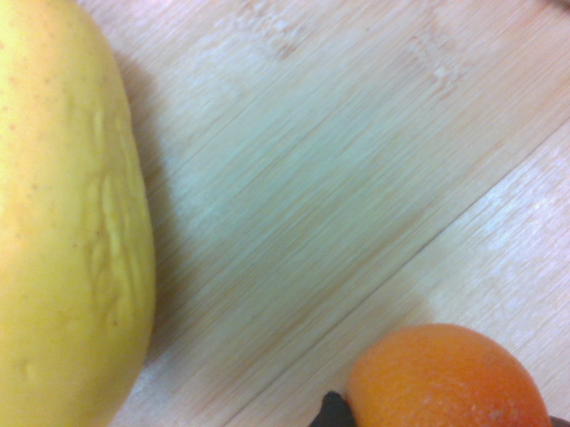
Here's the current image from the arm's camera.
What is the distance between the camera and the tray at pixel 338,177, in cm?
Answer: 18.7
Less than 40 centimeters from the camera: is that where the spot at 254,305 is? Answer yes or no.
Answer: Yes.
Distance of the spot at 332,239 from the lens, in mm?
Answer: 187
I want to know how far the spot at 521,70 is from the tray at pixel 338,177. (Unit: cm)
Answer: 7.4
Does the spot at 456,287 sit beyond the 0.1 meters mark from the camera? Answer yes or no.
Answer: Yes.
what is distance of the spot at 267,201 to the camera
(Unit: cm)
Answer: 18.6
